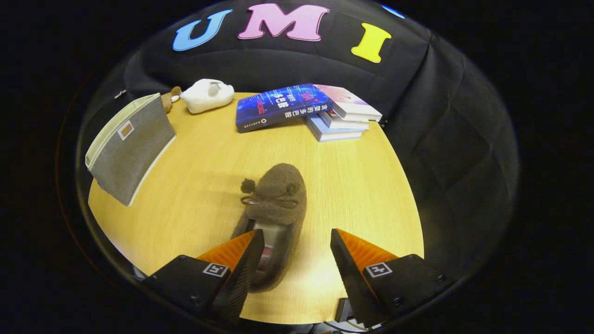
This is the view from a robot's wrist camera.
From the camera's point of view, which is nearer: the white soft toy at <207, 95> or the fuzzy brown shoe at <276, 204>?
the fuzzy brown shoe
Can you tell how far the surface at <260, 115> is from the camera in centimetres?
35.1 cm
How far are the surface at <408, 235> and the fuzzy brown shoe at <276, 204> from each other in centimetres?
30.0 cm
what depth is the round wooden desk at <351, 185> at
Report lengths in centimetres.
31.5 cm
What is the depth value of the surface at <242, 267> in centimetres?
7.5 cm
